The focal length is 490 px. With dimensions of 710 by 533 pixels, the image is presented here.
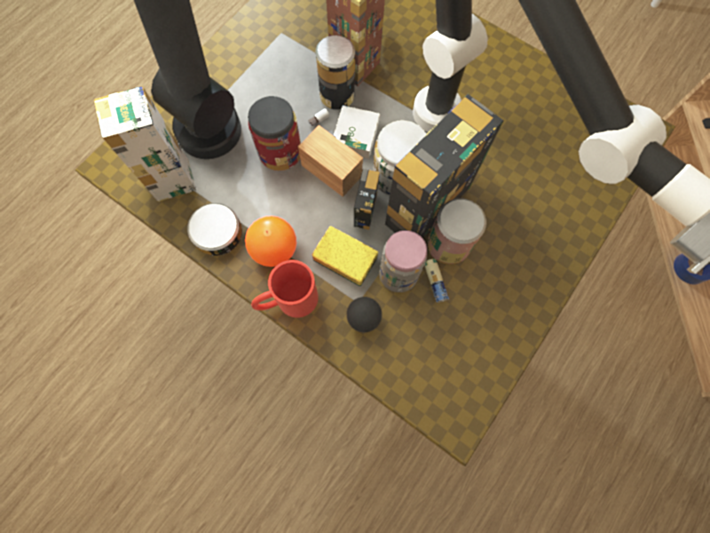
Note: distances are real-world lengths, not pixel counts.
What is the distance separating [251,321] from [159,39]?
0.960m

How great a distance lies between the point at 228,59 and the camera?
3.129 feet

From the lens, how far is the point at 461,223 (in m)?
0.732

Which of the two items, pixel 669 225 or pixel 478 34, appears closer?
pixel 478 34

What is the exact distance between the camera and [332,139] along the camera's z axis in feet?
2.711

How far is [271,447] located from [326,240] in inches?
32.30

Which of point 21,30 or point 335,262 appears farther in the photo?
point 21,30

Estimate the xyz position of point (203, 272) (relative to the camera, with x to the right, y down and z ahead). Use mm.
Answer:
(-478, 18, 1538)

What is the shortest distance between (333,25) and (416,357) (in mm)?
577

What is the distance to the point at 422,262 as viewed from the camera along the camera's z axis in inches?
27.55

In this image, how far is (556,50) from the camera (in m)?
0.565

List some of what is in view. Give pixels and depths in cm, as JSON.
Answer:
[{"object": "can", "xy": [335, 71], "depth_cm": 81.5}, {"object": "mug", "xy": [290, 289], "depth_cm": 80.9}, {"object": "ball", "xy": [364, 314], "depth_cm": 74.3}]

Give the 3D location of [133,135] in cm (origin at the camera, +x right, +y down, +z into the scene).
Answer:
(-31.0, -18.3, 68.2)

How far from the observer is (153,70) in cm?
177.0

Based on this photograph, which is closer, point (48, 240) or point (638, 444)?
point (638, 444)

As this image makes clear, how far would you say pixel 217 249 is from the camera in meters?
0.799

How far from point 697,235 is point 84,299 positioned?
1.559 m

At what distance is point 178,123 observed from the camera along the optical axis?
2.848 feet
